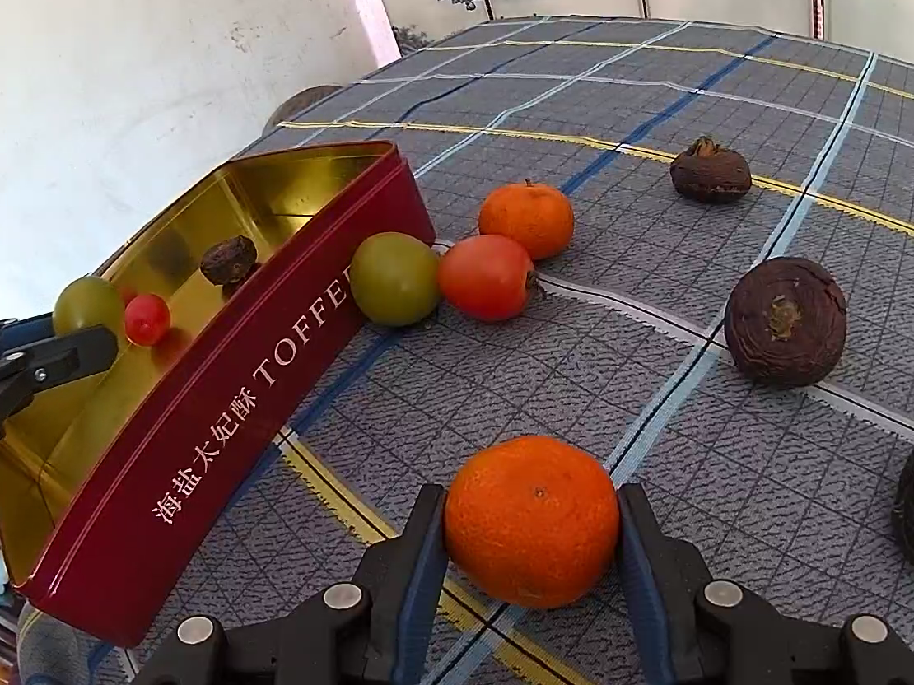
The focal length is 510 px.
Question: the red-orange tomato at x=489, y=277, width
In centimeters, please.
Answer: 3.3 centimeters

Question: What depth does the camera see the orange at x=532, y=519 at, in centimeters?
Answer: 10.0 centimeters

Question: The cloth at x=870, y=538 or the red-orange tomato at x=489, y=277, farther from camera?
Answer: The red-orange tomato

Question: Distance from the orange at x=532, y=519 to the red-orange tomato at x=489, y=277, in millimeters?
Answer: 92 millimeters

